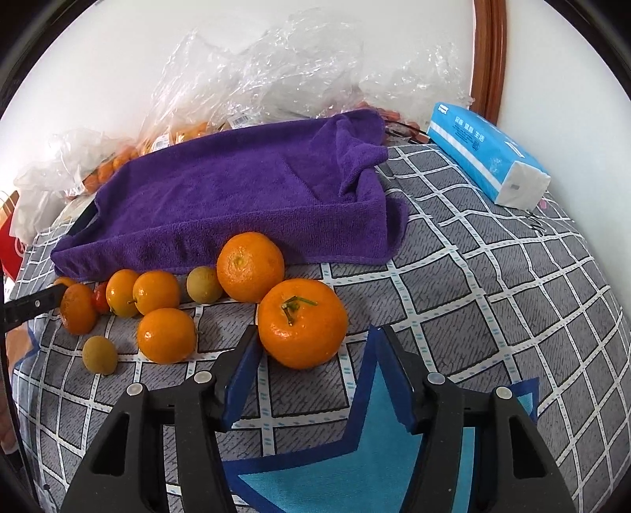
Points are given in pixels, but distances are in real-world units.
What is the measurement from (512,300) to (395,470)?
0.407 ft

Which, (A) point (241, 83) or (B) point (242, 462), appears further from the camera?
(A) point (241, 83)

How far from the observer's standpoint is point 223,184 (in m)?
0.227

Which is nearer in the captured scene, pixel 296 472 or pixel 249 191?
pixel 296 472

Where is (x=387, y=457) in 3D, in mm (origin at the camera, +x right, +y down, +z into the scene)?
(29, 81, 78)

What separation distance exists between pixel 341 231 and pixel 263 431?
0.114 meters

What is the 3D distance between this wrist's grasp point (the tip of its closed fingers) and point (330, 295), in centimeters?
3.3

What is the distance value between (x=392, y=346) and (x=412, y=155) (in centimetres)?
23.4

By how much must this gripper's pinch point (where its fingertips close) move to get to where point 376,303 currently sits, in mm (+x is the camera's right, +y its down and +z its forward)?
(31, -17, 5)

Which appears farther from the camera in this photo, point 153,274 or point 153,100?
point 153,100

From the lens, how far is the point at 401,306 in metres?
0.130

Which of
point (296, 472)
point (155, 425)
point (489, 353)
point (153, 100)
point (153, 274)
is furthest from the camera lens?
point (153, 100)

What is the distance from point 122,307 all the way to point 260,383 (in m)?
0.107

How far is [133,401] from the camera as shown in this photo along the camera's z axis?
0.051m

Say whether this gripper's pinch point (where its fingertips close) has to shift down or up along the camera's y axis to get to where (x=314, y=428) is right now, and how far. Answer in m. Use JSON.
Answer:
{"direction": "down", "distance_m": 0.035}

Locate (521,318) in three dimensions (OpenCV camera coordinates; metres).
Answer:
(0.128, 0.032, 0.113)

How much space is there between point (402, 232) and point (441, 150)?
0.577 ft

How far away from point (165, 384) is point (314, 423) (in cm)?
8.4

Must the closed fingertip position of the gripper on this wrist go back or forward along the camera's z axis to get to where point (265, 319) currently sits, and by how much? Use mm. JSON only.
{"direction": "back", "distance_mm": 28}

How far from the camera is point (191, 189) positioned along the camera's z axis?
230 millimetres

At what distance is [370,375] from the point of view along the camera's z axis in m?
0.107

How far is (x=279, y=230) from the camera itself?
139mm

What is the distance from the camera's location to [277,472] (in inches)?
2.96

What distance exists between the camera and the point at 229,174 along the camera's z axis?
241 mm

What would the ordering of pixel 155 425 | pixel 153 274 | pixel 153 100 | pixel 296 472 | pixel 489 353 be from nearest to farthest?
pixel 155 425 → pixel 296 472 → pixel 489 353 → pixel 153 274 → pixel 153 100

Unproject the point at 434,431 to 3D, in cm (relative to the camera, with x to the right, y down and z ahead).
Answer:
(3.1, 4.4, 4.9)

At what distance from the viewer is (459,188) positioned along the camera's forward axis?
0.191 metres
